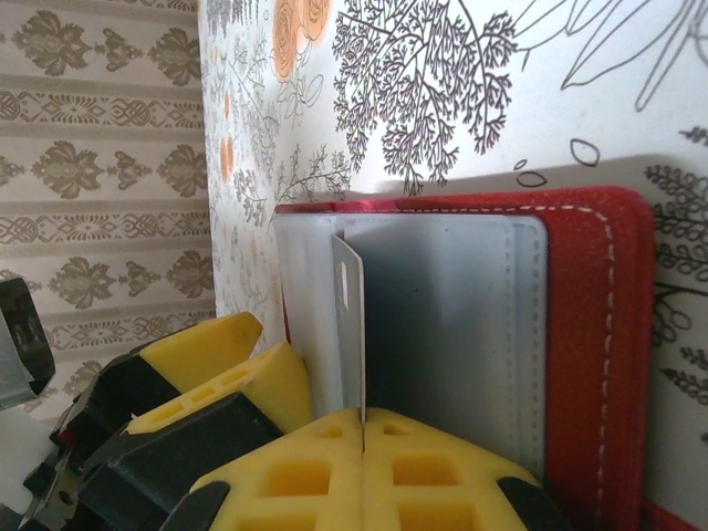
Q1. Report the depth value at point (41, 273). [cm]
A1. 52.5 centimetres or so.

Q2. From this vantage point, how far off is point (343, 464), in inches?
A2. Roughly 2.7 inches.

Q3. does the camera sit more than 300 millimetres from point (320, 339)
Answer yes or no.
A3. No

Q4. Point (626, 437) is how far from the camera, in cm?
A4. It's about 5.5 centimetres away.

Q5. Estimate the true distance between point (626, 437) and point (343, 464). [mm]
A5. About 40 millimetres, straight-line.

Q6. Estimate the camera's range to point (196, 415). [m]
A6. Close to 0.125 metres.

